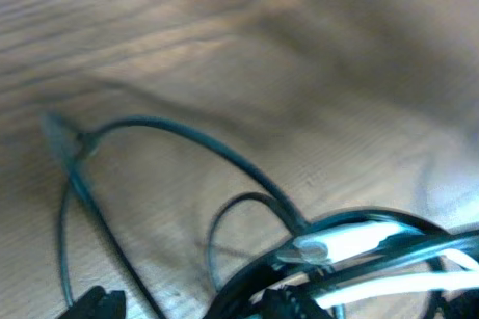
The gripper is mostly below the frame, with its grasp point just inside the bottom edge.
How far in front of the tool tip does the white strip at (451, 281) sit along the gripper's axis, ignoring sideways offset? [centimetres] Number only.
1.0
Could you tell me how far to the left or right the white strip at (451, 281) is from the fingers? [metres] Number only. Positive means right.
0.080
